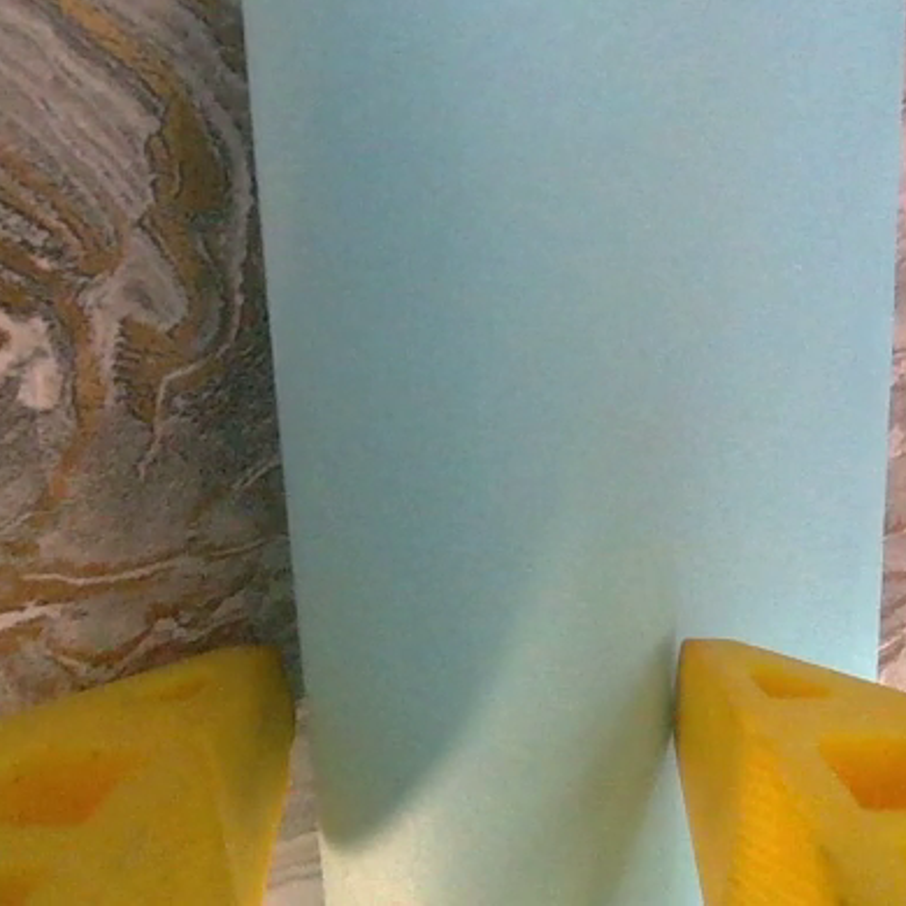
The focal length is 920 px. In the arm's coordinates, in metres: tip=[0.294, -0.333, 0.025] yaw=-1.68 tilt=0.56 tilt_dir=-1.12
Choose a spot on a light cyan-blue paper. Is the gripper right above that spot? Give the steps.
Light cyan-blue paper: at (574, 36)
Spot straight below the gripper: (470, 690)
Gap right in the image ~ 0.013 m
Gap up in the image ~ 0.065 m
Image right, in the arm's axes = (cos(yaw), sin(yaw)) = (cos(-1.68), sin(-1.68)) = (-0.109, -0.994)
Image up, in the arm's axes = (-sin(yaw), cos(yaw)) = (0.994, -0.109)
Move = gap right * image right + gap up * image up = 0.013 * (-0.109, -0.994) + 0.065 * (0.994, -0.109) = (0.063, -0.020) m
New position = tip + move = (0.294, -0.333) + (0.063, -0.020) = (0.357, -0.353) m
Distance to move = sqrt(0.063**2 + (-0.020)**2) = 0.066 m
Lined up (within 0.02 m)? 0.066 >= 0.02, so no
